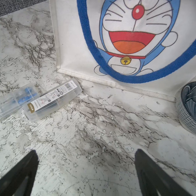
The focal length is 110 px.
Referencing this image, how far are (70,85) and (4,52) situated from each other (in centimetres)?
25.6

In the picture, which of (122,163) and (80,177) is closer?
(80,177)

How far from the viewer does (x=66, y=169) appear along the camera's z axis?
18.5 cm

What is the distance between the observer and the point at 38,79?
0.273 metres

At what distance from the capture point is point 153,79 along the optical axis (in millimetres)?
201

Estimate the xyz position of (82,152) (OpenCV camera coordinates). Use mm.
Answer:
(-30, 93, 202)

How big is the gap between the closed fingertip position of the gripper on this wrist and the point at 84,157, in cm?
11.6

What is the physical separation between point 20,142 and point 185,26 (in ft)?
1.077

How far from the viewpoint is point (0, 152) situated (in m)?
0.181

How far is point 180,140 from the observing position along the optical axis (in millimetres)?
242

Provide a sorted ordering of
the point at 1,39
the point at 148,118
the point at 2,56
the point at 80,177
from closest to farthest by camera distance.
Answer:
the point at 80,177 < the point at 148,118 < the point at 2,56 < the point at 1,39

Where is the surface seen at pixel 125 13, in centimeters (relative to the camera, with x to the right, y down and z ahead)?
(4.0, -11.8, 16.6)

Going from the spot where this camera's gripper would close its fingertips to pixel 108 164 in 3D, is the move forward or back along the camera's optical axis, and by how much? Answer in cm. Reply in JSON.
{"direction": "forward", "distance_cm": 10.3}

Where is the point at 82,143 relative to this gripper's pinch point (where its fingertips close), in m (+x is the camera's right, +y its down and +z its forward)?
(-0.020, 0.033, 0.114)

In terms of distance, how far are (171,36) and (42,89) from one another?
0.902 feet

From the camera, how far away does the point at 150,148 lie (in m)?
0.225

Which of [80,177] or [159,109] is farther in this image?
[159,109]

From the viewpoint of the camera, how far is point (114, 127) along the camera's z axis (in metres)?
0.236

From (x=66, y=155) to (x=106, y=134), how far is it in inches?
3.27

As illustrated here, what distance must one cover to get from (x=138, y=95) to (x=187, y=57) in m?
0.130

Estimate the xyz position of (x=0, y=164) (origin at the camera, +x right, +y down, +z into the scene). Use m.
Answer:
(-0.166, 0.107, 0.172)

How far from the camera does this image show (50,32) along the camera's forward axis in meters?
0.385

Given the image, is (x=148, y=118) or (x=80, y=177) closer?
(x=80, y=177)

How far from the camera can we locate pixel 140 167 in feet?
0.305

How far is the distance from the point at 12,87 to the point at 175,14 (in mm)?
344

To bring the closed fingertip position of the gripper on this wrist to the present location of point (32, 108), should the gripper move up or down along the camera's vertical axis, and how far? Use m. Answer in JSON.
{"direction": "up", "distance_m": 0.029}

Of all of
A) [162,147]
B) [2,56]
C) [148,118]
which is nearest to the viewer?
[162,147]
